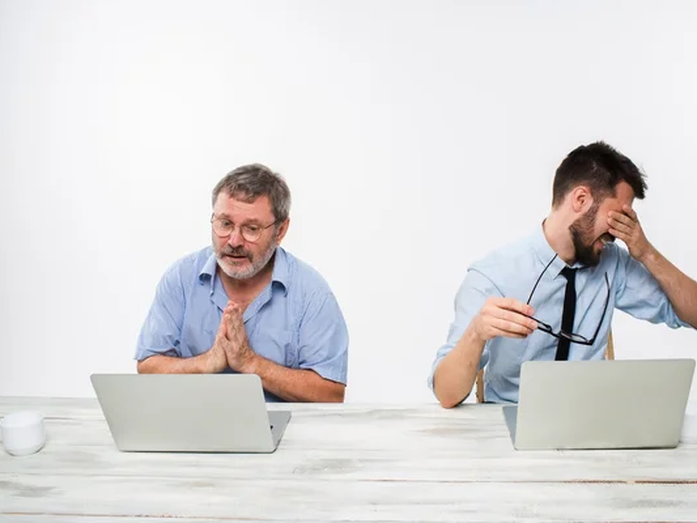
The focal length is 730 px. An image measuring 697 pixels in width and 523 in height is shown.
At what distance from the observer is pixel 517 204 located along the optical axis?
2.61 meters

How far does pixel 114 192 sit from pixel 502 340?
1.53 metres

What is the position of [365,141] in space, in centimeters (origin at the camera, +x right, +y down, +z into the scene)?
(6, -43, 264)

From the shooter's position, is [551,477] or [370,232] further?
[370,232]

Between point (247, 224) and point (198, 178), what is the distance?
0.48 meters

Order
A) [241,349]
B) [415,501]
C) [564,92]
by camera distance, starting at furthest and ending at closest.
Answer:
[564,92] > [241,349] > [415,501]

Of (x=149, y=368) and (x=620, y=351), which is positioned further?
(x=620, y=351)

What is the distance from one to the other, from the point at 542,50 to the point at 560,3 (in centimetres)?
17

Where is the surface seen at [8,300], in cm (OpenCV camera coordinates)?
(-133, 15, 290)

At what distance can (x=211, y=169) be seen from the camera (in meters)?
2.71

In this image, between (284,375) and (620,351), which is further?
(620,351)

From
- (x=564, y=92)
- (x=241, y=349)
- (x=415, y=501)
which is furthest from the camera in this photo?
(x=564, y=92)

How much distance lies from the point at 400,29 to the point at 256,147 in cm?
67

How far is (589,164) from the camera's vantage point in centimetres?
216

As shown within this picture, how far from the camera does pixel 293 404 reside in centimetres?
181

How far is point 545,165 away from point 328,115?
0.79 meters

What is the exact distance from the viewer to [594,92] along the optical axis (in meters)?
2.54

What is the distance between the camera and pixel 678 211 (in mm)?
2543

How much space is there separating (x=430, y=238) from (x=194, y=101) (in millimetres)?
999

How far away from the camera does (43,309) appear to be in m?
2.86

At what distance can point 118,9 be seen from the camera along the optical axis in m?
2.69

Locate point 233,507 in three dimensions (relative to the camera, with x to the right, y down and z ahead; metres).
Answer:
(-0.20, 0.43, 1.29)

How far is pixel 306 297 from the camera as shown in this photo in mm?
2318
